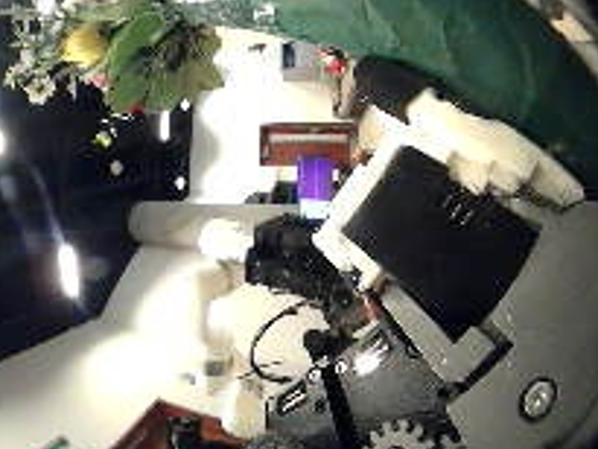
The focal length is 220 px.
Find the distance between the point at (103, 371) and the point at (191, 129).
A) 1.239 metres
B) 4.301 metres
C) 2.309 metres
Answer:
B) 4.301 metres
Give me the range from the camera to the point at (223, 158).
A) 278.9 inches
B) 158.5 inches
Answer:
B) 158.5 inches
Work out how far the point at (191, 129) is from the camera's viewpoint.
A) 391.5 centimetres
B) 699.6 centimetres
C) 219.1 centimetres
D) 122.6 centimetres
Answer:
A) 391.5 centimetres
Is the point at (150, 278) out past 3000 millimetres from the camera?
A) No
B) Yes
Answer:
A) No
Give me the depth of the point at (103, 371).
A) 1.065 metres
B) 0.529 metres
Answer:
A) 1.065 metres
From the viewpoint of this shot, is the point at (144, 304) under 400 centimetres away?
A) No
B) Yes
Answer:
B) Yes
